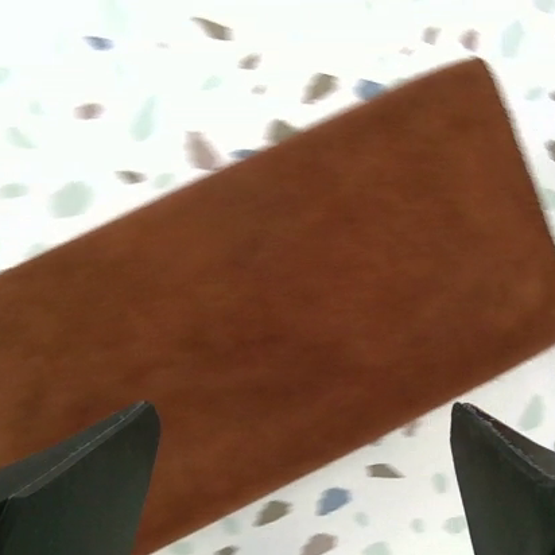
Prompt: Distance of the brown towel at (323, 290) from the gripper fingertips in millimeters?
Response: 113

